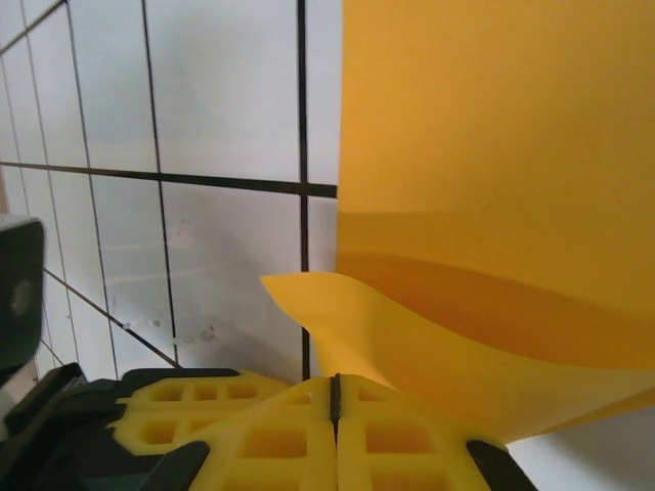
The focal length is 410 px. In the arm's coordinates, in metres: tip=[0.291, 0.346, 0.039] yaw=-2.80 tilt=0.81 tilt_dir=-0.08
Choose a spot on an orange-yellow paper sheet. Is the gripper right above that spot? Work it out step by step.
Orange-yellow paper sheet: at (496, 173)
Spot straight below the gripper: (389, 368)
Offset right in the picture: about 0.024 m
Offset up in the picture: about 0.051 m
Picture right, in the arm's axes = (cos(yaw), sin(yaw)) = (cos(-2.80), sin(-2.80)) = (-0.942, -0.335)
Picture up, in the arm's axes = (-sin(yaw), cos(yaw)) = (0.335, -0.942)
Move = offset right * picture right + offset up * picture up = 0.024 * (-0.942, -0.335) + 0.051 * (0.335, -0.942) = (-0.006, -0.056) m
Goal = tip + move = (0.291, 0.346) + (-0.006, -0.056) = (0.285, 0.290) m
Length of the move = sqrt((-0.006)^2 + (-0.056)^2) = 0.056 m
Lined up (within 0.02 m)? 0.056 >= 0.02, so no
